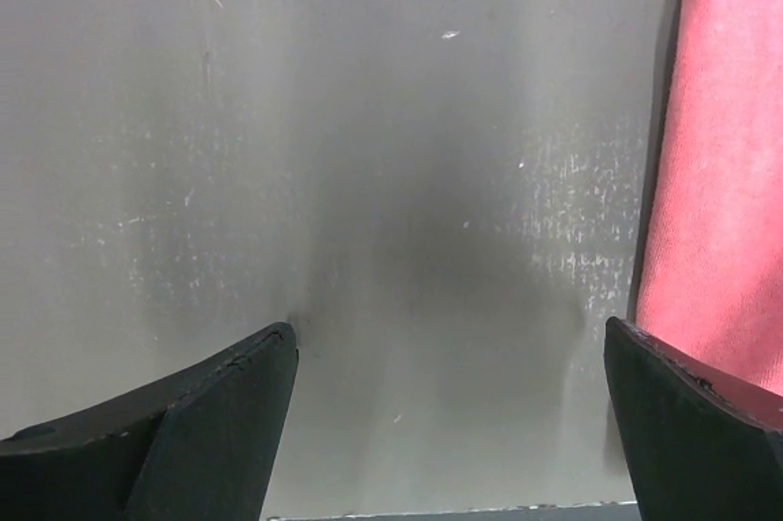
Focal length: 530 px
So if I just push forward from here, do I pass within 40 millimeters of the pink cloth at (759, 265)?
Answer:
no
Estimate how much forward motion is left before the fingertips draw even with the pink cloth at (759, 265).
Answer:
around 1.8 centimeters
